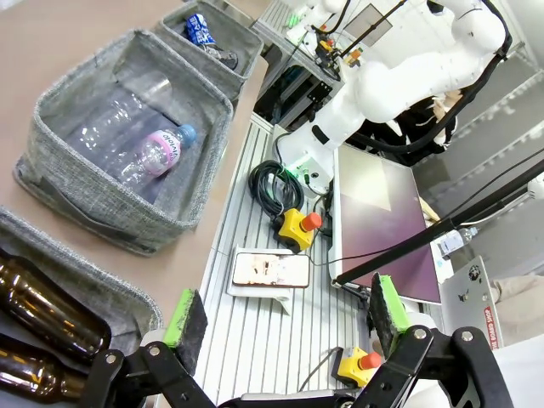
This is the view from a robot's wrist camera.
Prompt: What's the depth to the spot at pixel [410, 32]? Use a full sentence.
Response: The range from the camera to the spot at pixel [410, 32] is 2.485 m.

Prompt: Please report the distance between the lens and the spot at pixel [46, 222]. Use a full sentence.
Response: From the lens, the spot at pixel [46, 222] is about 0.290 m away.

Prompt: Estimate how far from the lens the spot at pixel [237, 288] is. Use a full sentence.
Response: The depth of the spot at pixel [237, 288] is 0.579 m.

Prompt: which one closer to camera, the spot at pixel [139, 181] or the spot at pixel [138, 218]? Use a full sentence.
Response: Of the spot at pixel [138, 218] and the spot at pixel [139, 181], the one nearer the lens is the spot at pixel [138, 218].

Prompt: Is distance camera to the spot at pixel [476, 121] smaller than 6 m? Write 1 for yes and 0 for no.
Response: 1

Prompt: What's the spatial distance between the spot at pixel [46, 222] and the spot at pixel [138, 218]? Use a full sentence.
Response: The segment joining the spot at pixel [46, 222] and the spot at pixel [138, 218] has a length of 0.126 m.

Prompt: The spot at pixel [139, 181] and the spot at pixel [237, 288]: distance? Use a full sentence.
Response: distance from the spot at pixel [139, 181] to the spot at pixel [237, 288] is roughly 0.302 m

